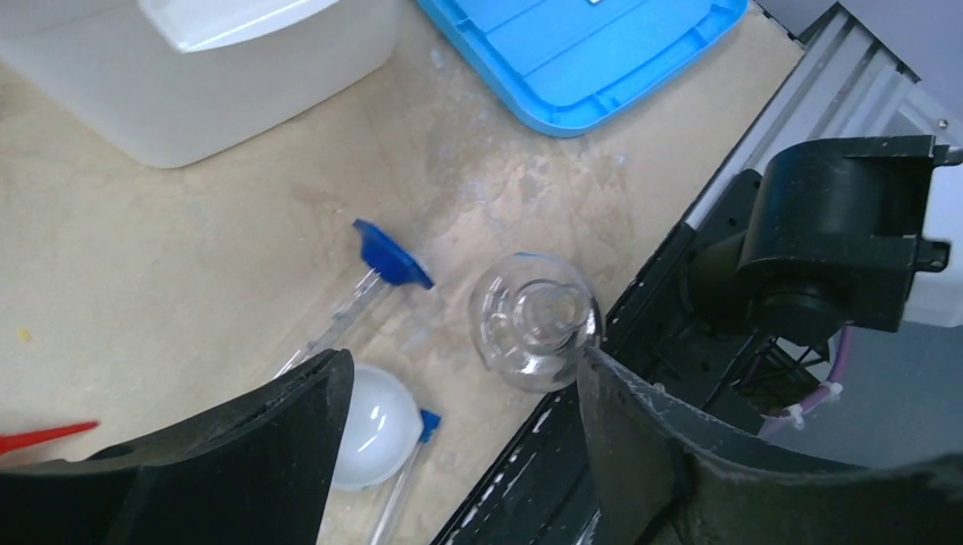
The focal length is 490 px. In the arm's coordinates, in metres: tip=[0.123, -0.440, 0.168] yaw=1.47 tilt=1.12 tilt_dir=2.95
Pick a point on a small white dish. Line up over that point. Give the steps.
Small white dish: pixel (383, 426)
Where the gripper would land: (425, 383)
Error right in the picture ≈ -0.024 m
Error up in the picture ≈ -0.025 m
Picture right, in the arm's axes = (cos(yaw), sin(yaw)) = (cos(1.47), sin(1.47)) = (0.101, 0.995)
Picture up, in the arm's axes = (-sin(yaw), cos(yaw)) = (-0.995, 0.101)
Move = error right × picture right + error up × picture up = -0.024 × (0.101, 0.995) + (-0.025) × (-0.995, 0.101) = (0.022, -0.026) m
New position = tip + move = (0.123, -0.440) + (0.022, -0.026) = (0.145, -0.466) m
Distance to move = √(0.022² + (-0.026)²) = 0.034 m
Already lined up (within 0.02 m)? 0.034 ≥ 0.02, so no
